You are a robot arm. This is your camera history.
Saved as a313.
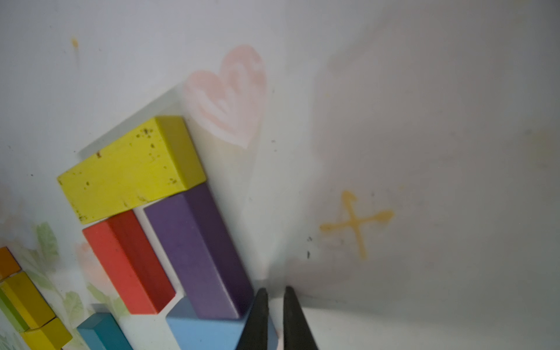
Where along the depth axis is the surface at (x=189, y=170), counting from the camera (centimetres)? Approximately 8.4 centimeters
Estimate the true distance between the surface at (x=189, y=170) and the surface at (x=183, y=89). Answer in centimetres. Approximately 3.2 centimeters
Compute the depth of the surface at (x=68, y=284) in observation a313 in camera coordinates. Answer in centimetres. Approximately 19.1 centimeters
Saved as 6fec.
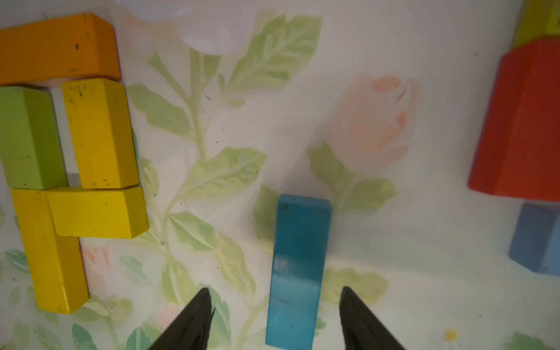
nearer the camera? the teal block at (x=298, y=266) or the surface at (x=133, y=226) The teal block at (x=298, y=266)
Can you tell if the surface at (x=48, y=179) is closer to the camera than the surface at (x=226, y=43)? No
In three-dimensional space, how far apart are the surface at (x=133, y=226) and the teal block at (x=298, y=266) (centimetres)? Approximately 10.9 centimeters
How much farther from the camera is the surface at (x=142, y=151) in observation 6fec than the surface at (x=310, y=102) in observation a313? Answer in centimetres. 6.1 centimeters
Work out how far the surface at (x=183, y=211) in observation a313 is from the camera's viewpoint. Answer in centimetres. Approximately 8.5 centimeters
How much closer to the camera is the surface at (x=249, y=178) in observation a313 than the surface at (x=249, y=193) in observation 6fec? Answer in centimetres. 3.6 centimeters
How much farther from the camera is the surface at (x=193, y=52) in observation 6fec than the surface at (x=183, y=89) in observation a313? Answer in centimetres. 2.9 centimeters
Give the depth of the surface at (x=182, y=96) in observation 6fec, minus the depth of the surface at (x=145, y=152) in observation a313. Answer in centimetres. 3.5 centimeters
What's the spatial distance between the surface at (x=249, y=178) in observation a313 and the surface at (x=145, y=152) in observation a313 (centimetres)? Approximately 4.4 centimeters
